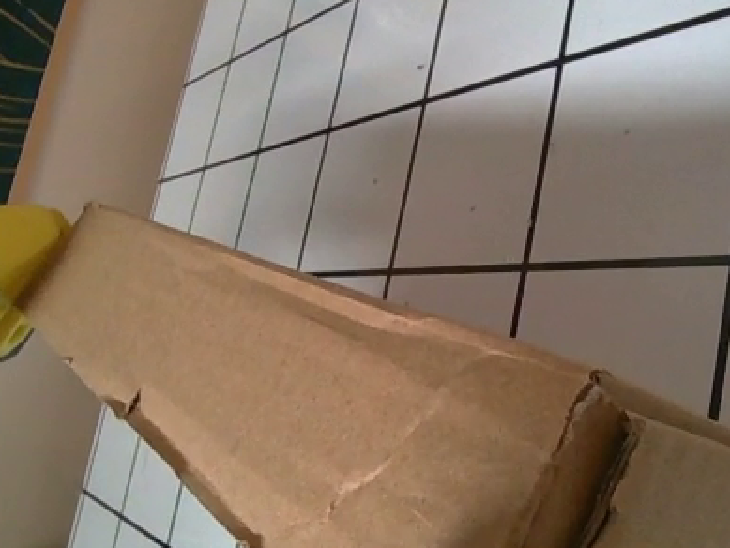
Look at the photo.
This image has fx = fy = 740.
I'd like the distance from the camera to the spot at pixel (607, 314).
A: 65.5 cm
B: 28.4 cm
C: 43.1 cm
B
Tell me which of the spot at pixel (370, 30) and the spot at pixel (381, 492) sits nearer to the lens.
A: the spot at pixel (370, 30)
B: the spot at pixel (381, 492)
B
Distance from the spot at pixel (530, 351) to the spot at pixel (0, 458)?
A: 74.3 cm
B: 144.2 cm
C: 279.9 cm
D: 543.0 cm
A
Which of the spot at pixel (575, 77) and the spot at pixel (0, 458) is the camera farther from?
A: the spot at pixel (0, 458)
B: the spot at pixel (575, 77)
A
